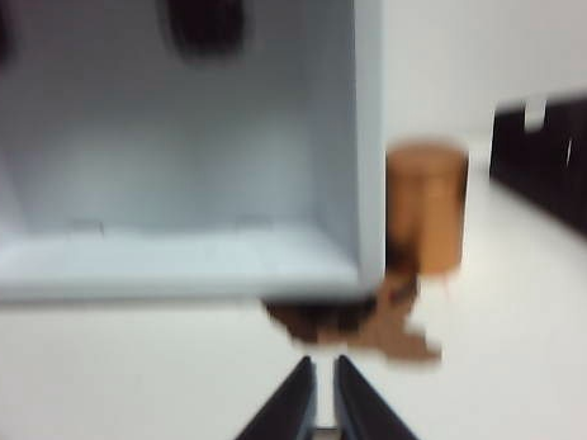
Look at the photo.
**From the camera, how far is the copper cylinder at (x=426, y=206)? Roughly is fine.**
292 mm

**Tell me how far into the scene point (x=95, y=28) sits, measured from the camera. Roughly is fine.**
274 mm

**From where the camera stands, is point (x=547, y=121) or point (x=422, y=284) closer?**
Point (x=422, y=284)

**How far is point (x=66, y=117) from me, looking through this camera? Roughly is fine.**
302 mm

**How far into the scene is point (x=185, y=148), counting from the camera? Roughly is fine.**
310 mm

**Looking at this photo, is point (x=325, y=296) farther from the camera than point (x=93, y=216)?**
No

